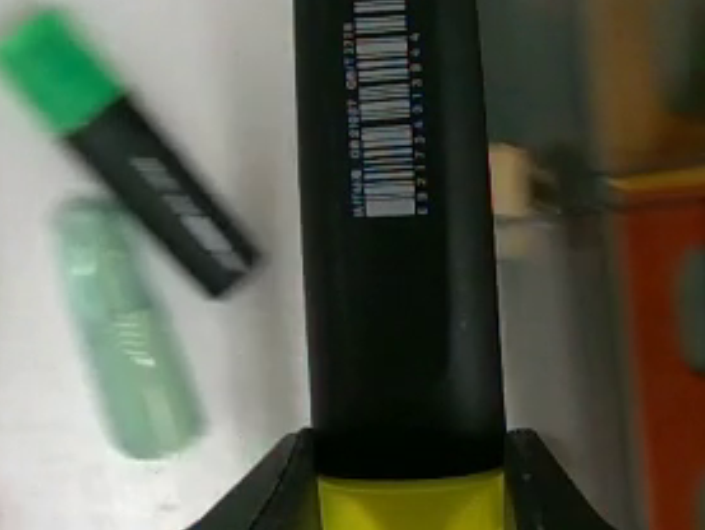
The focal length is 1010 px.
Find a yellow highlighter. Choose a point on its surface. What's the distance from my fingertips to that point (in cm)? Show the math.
Where the fingertips would meet: at (415, 454), depth ≈ 14.9 cm
Yellow highlighter: at (408, 419), depth ≈ 13.7 cm
Forward = object depth − fingertip depth = 13.7 − 14.9 = -1.2 cm
Right of the fingertips ≈ -0.1 cm
Down from the fingertips ≈ -0.6 cm
Distance = √(forward² + right² + down²) = √((-1.2)² + (-0.1)² + (-0.6)²) = 1.3 cm
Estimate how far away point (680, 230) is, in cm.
33.2
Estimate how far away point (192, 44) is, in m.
0.336
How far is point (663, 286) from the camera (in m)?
0.331
